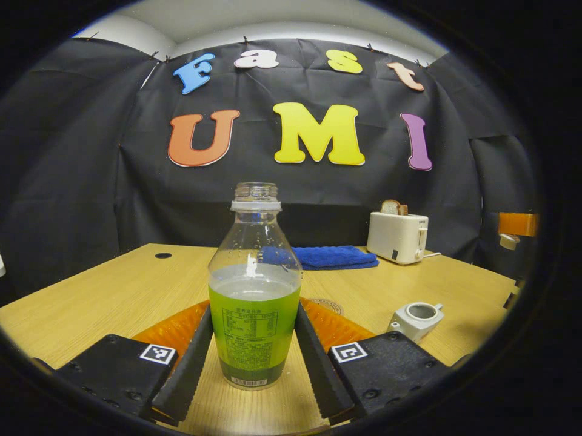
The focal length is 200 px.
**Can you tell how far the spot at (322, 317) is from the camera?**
109 mm

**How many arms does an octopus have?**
An octopus has eight arms.

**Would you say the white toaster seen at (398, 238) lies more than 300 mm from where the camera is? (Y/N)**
Y

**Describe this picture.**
A gripper's fingers surround a plastic bottle on a wooden table, with a toaster, a blue cloth and a white cup-like object nearby, and colorful letters reading "Fast UMI" on a black backdrop.

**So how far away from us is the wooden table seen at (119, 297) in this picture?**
206 mm

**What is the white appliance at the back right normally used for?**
Toasting bread

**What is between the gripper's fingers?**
A clear bottle with a green label

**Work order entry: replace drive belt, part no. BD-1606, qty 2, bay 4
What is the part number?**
BD-1606

